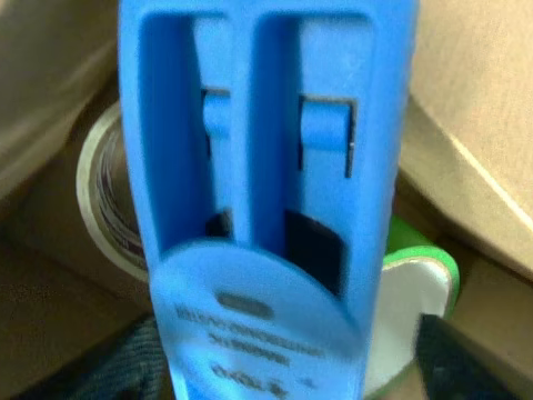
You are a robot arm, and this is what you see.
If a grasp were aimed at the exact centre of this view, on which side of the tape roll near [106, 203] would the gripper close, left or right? right
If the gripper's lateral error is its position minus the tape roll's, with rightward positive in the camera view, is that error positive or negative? positive
